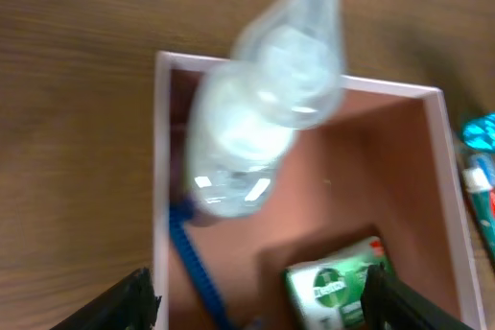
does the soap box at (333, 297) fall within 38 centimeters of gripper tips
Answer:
yes
